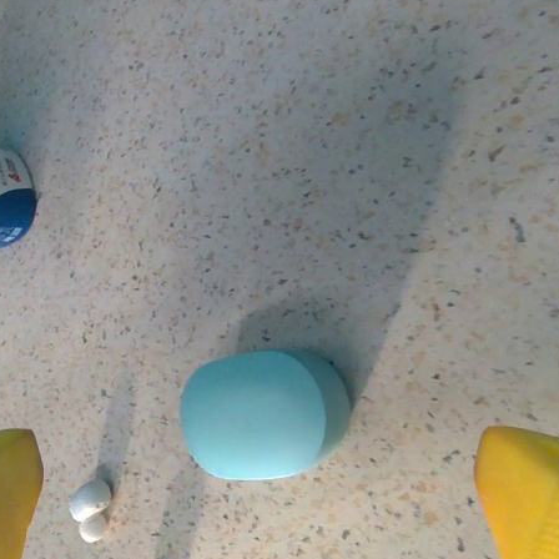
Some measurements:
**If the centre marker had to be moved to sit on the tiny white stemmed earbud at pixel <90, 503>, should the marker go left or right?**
Left

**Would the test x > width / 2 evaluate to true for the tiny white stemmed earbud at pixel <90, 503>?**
No

